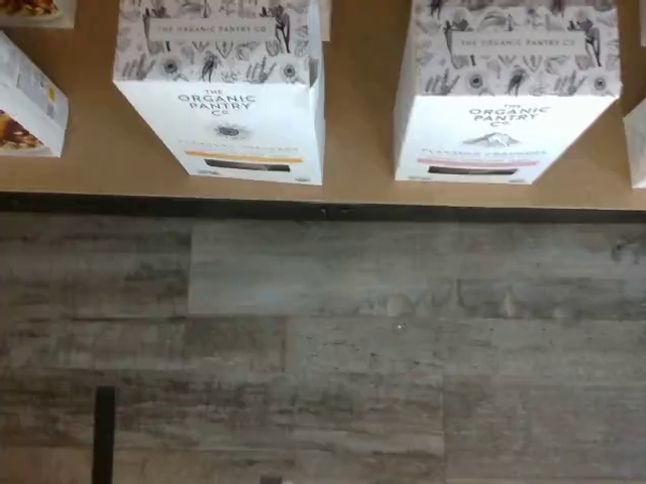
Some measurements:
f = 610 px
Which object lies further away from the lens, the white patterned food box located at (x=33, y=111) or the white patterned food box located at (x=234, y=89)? The white patterned food box located at (x=33, y=111).
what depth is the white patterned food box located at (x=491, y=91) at About 36.3 cm.
